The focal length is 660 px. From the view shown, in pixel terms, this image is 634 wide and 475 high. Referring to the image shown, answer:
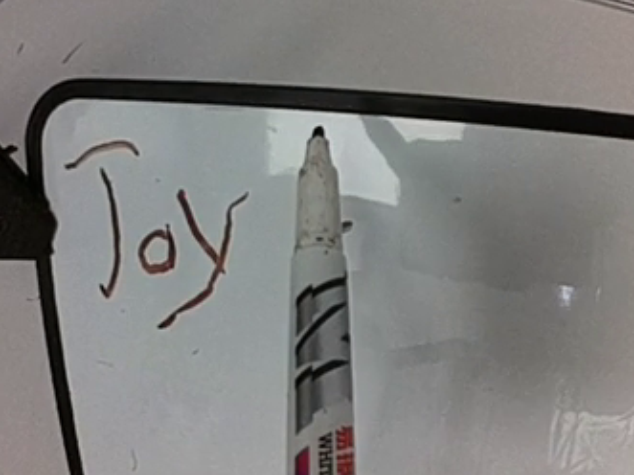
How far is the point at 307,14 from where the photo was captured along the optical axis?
48.1 centimetres

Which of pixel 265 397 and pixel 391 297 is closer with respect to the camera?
pixel 391 297

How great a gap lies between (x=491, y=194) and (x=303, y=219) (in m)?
0.06

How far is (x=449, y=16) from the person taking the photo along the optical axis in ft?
1.50

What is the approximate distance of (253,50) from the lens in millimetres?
464

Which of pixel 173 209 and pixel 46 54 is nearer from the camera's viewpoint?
pixel 173 209

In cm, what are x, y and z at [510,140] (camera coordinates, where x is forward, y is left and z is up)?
(14.8, -4.5, 2.2)

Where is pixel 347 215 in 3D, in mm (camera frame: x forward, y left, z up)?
(165, -8, 6)

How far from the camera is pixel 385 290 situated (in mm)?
169

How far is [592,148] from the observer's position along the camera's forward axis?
14.3 cm

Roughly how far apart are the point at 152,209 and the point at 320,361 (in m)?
0.10

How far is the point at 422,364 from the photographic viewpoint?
17.3cm

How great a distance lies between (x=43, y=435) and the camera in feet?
1.05

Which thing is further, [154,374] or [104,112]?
[154,374]

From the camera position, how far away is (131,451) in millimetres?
212

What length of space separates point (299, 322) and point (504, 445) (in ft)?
0.32

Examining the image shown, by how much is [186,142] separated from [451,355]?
0.293 ft

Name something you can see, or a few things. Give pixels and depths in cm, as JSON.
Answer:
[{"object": "whiteboard", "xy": [552, 393], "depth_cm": 16.6}]
